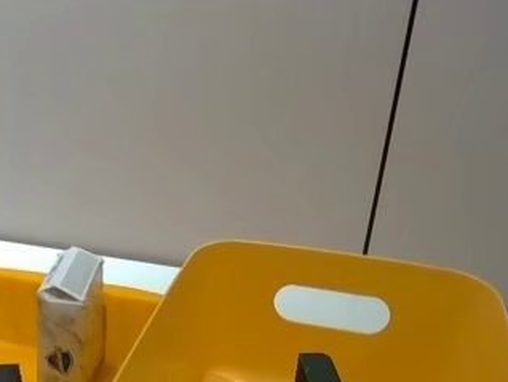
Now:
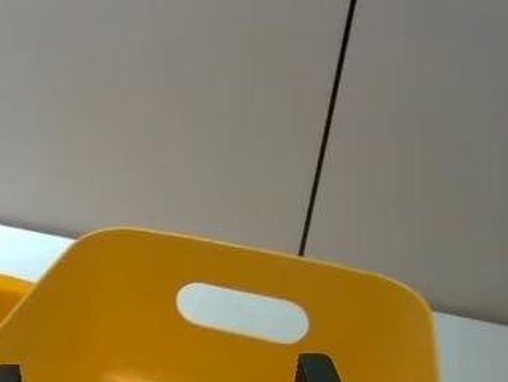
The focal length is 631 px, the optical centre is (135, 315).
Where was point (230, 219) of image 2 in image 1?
[300, 240]
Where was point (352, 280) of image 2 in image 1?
[428, 275]
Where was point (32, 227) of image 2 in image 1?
[119, 255]
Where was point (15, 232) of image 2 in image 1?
[103, 260]
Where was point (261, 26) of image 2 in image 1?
[330, 76]
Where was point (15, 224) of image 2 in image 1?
[103, 253]
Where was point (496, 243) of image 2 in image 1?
out of view
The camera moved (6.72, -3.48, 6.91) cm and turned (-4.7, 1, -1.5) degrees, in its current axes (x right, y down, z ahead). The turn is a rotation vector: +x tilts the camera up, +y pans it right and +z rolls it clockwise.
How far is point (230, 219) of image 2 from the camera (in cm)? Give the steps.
In image 1: (300, 240)
Lens distortion: small
With the camera's turn undone = (300, 240) rotated by (4.7, -1, 1.5) degrees = (293, 192)
Disparity in x = 293 - 230 = 63 px
Pixels from centre = 293 - 135 = 158 px
Depth = (focal length × move right - pixels from centre × move ahead) / disparity = (631 × 6.72 - 158 × 6.91) / 63 = (4240.32 - 1091.78) / 63 = 3148.54 / 63 = 50.0 cm
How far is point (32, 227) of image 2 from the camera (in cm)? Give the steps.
In image 1: (119, 255)
Lens distortion: small
With the camera's turn undone = (119, 255) rotated by (4.7, -1, 1.5) degrees = (110, 202)
Disparity in x = 110 - 32 = 78 px
Pixels from centre = 110 - 135 = -25 px
Depth = (focal length × move right - pixels from centre × move ahead) / disparity = (631 × 6.72 - (-25) × 6.91) / 78 = (4240.32 - (-172.75)) / 78 = 4413.07 / 78 = 56.6 cm
